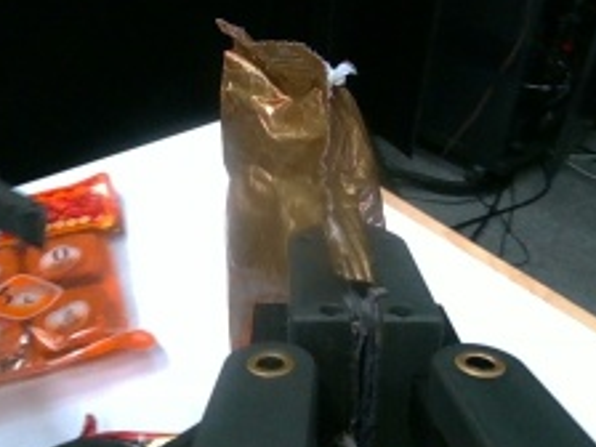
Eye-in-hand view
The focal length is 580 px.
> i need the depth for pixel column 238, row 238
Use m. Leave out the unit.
0.132
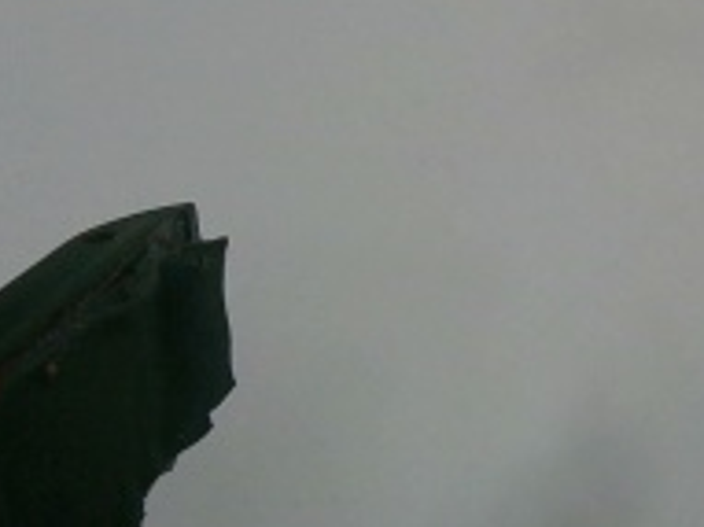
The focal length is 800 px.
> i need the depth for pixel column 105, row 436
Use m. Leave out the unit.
0.072
